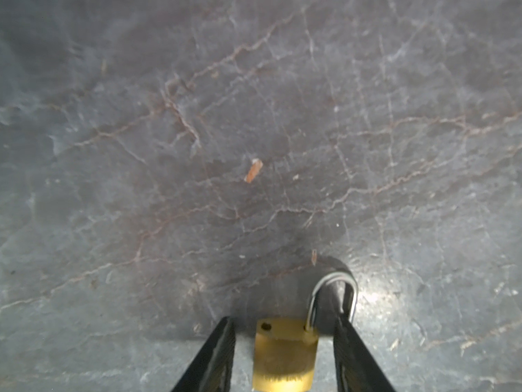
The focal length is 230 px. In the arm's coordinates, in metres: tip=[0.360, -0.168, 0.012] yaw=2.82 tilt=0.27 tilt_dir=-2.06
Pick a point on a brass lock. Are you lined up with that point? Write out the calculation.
Brass lock: pixel (286, 338)
Spot straight below the gripper: (280, 333)
Gap right in the picture ≈ 0.001 m
Gap up in the picture ≈ 0.003 m
Picture right, in the arm's axes = (cos(yaw), sin(yaw)) = (cos(2.82), sin(2.82)) = (-0.949, 0.316)
Picture up, in the arm's axes = (-sin(yaw), cos(yaw)) = (-0.316, -0.949)
Move = gap right × picture right + gap up × picture up = 0.001 × (-0.949, 0.316) + 0.003 × (-0.316, -0.949) = (-0.002, -0.003) m
Goal = tip + move = (0.360, -0.168) + (-0.002, -0.003) = (0.358, -0.171) m
Distance to move = √((-0.002)² + (-0.003)²) = 0.004 m
Lined up (within 0.02 m)? 0.004 < 0.02, so yes
